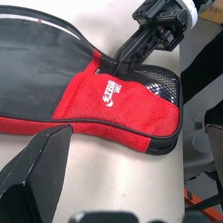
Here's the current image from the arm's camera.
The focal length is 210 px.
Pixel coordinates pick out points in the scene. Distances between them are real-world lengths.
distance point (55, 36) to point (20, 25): 4cm
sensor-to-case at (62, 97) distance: 20cm
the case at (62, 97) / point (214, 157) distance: 15cm
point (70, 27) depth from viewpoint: 28cm
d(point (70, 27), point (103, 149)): 18cm
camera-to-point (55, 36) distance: 26cm
